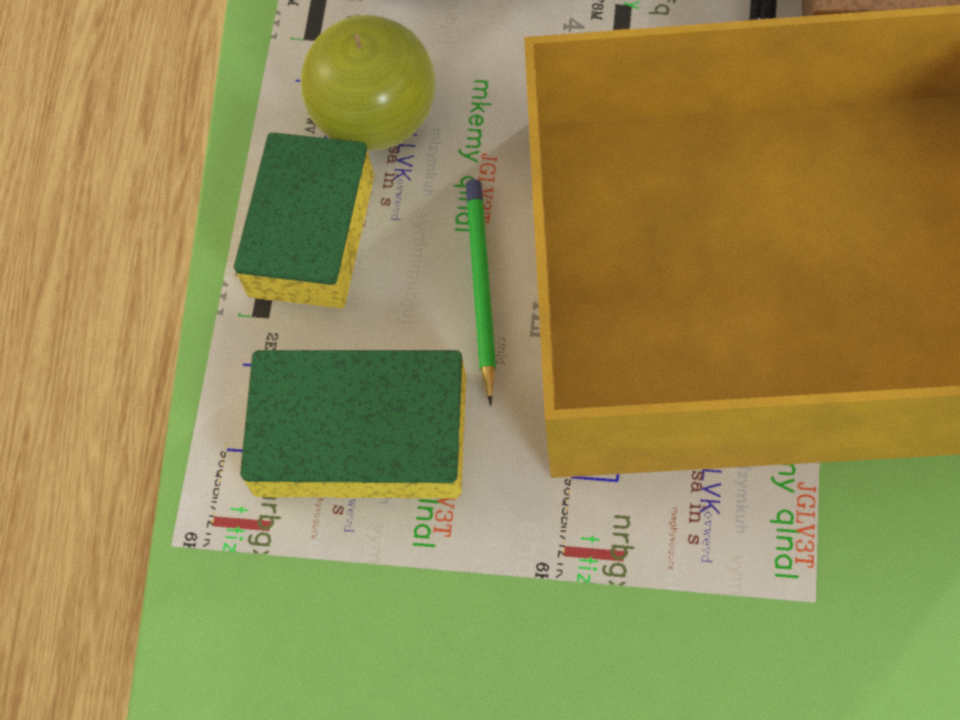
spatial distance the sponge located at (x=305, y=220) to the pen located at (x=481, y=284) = 11 cm.
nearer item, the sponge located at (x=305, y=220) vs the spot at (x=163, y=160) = The sponge located at (x=305, y=220).
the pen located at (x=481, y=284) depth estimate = 88 cm.
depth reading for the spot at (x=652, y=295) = 88 cm.
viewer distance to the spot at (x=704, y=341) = 87 cm.
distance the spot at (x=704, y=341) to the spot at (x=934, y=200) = 16 cm.
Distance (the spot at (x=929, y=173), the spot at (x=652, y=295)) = 18 cm.
